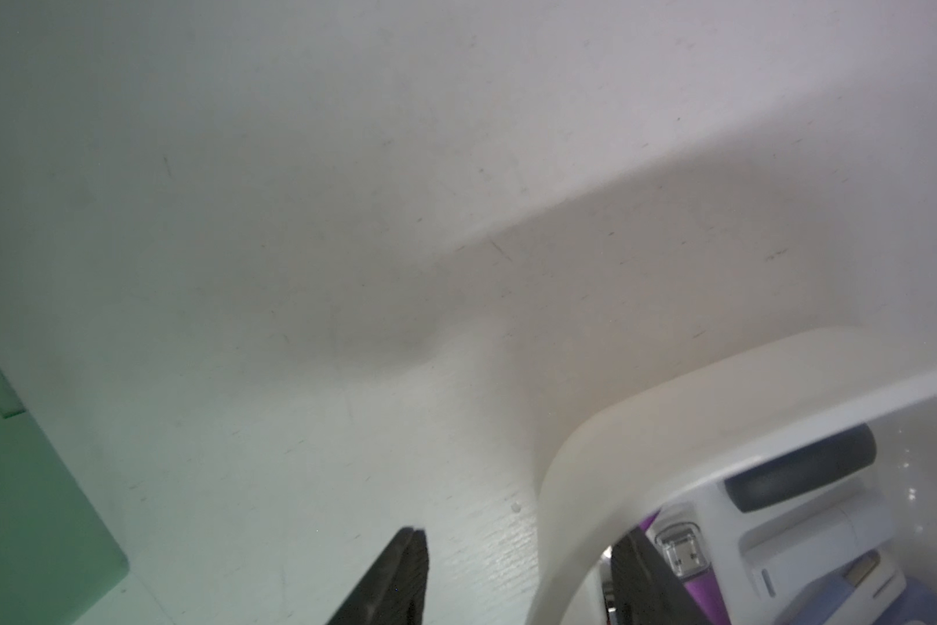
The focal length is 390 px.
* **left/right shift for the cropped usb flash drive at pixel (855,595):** 127 millimetres to the right
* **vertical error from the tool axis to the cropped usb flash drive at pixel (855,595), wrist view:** 66 millimetres down
